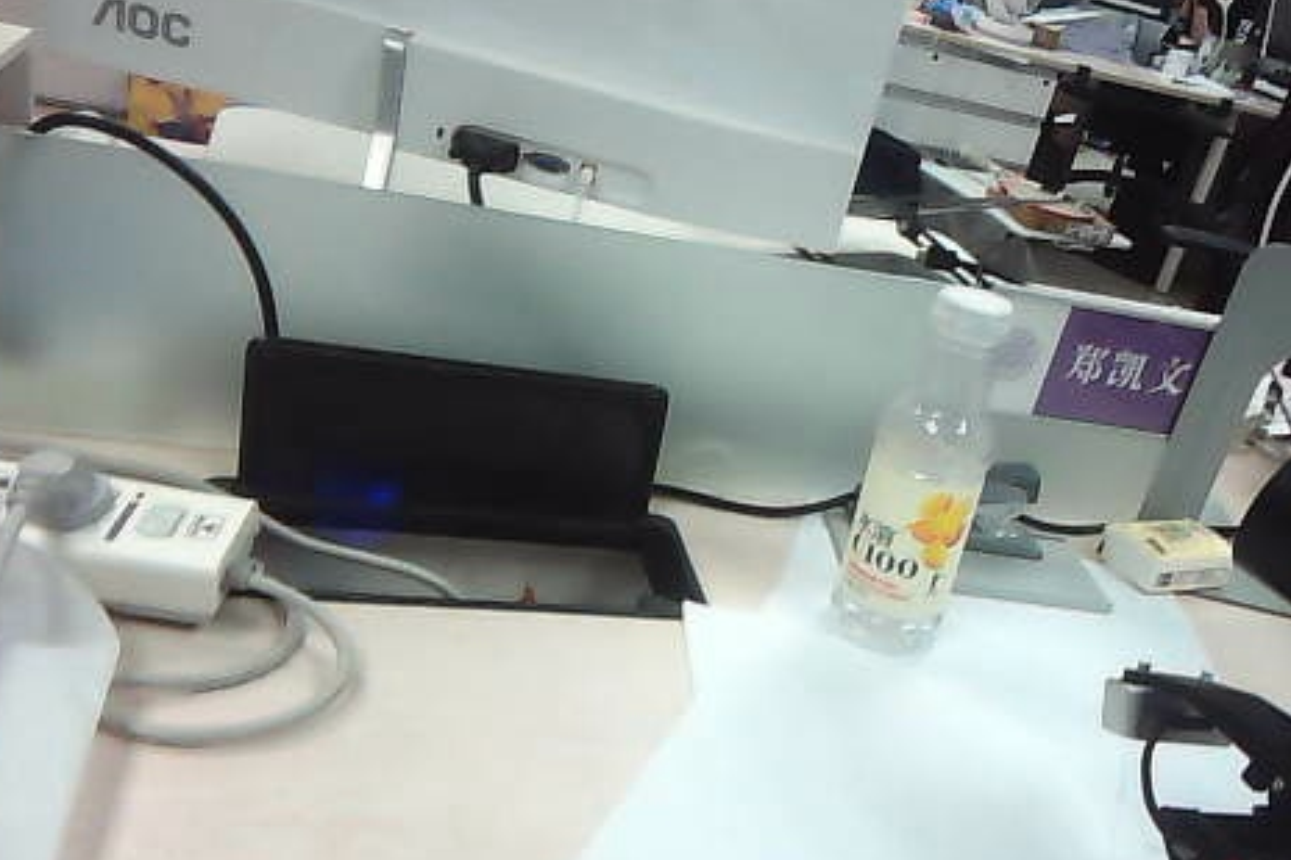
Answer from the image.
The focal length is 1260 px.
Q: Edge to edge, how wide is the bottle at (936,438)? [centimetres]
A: 6.1cm.
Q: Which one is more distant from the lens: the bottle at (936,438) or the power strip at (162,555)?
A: The bottle.
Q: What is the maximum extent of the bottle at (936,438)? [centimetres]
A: 20.4cm.
